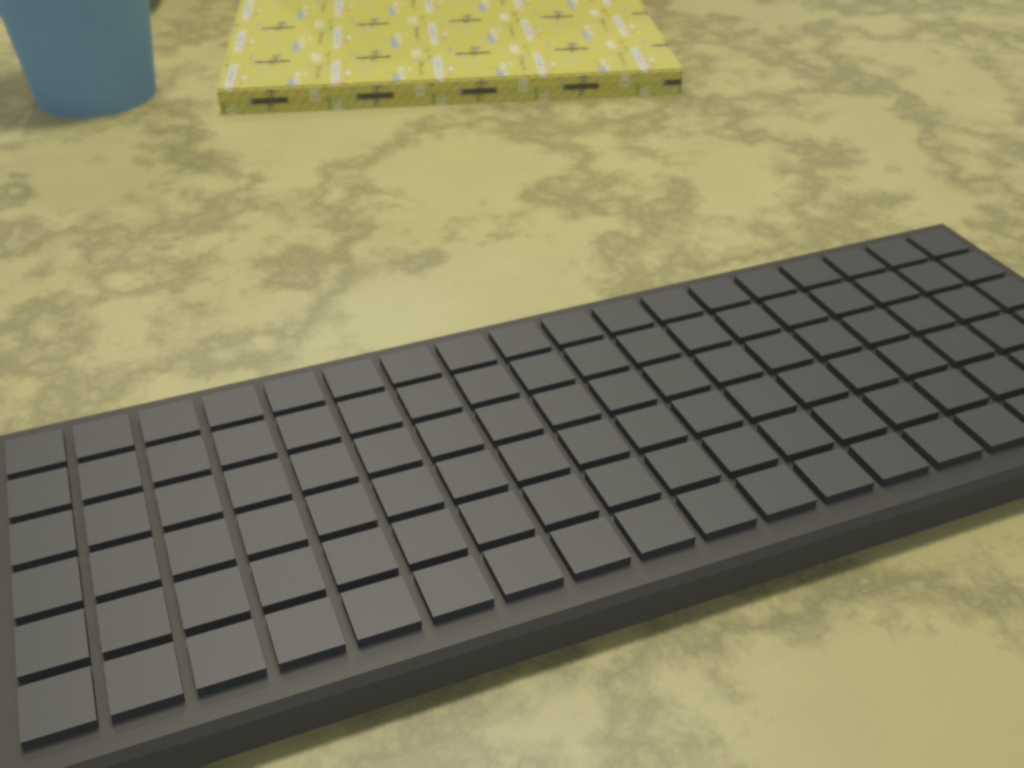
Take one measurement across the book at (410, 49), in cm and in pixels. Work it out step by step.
Actual span ≈ 23.6 cm
Opposite edges: (225, 58), (663, 38)
Apparent span = √((663 - 225)² + (58 - 38)²) = 438 px
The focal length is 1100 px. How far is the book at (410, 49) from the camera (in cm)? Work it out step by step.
Depth = focal length × actual span / apparent span = 1100 × 23.6 / 438 = 59.3 cm
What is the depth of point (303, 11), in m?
0.64
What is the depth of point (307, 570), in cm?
28.0
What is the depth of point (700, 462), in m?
0.31
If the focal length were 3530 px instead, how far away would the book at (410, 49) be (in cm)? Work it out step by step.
Depth = focal length × actual span / apparent span = 3530 × 23.6 / 438 = 190.2 cm
